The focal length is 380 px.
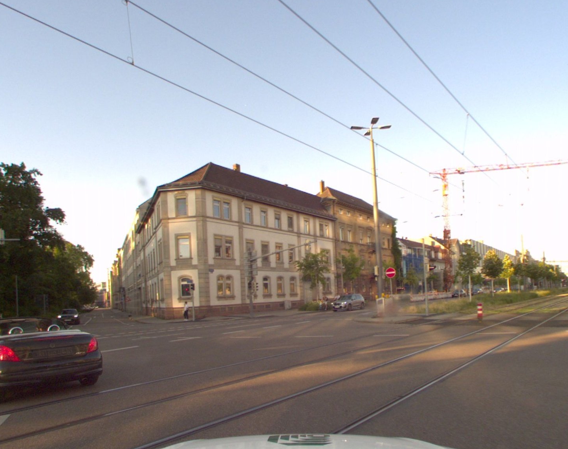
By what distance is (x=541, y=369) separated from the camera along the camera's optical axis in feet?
20.5

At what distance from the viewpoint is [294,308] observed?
147ft

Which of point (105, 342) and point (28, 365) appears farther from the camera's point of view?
point (105, 342)

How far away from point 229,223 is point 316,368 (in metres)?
31.9

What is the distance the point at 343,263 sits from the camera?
4950cm

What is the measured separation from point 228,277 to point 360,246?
2860cm

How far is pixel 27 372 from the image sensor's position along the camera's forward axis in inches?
225

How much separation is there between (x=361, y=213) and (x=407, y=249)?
15.6 metres

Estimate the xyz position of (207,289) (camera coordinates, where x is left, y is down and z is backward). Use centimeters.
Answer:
(707, 597, -3494)

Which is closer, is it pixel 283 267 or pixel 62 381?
pixel 62 381

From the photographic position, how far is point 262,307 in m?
40.5

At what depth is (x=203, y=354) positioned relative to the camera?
10.4 m

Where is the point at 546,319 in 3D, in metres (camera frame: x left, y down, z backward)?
(-11.23, 3.96, -15.55)

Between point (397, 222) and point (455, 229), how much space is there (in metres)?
15.7

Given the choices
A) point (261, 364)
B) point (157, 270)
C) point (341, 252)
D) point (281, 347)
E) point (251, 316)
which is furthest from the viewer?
point (341, 252)

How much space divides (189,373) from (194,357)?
237 cm

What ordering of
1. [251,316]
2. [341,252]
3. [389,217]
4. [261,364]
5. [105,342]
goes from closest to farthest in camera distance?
[105,342] → [261,364] → [251,316] → [341,252] → [389,217]

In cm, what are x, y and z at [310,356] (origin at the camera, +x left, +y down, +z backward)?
(-66, 319, -901)

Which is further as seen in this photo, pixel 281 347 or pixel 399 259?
pixel 399 259

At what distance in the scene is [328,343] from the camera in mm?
11368

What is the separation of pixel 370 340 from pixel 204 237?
26506mm

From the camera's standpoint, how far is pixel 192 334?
58.0 feet

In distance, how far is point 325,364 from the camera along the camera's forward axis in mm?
7762
